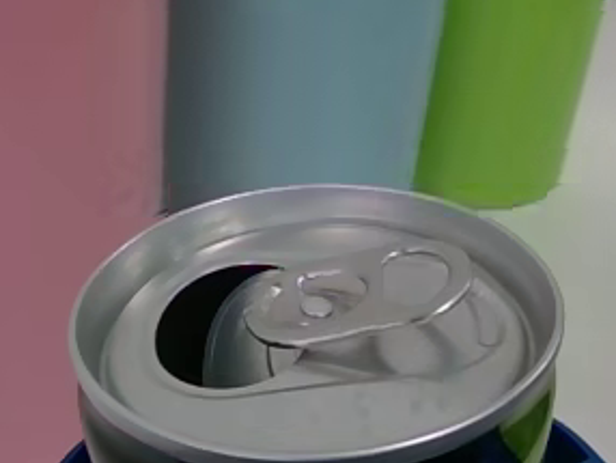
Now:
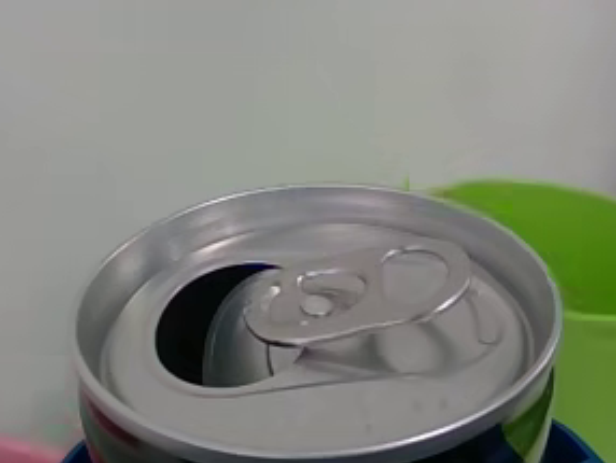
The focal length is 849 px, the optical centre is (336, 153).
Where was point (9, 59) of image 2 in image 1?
out of view
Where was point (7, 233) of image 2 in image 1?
out of view
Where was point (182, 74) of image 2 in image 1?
out of view
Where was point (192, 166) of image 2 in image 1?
out of view
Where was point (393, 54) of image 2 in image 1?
out of view
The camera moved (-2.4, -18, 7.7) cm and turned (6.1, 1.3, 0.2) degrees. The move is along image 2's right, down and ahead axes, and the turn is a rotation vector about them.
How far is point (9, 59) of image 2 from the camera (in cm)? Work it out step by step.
In image 1: out of view, so can't triangulate
Estimated depth ≈ 35.1 cm
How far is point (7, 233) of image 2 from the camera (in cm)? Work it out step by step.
In image 1: out of view, so can't triangulate
Estimated depth ≈ 37.5 cm
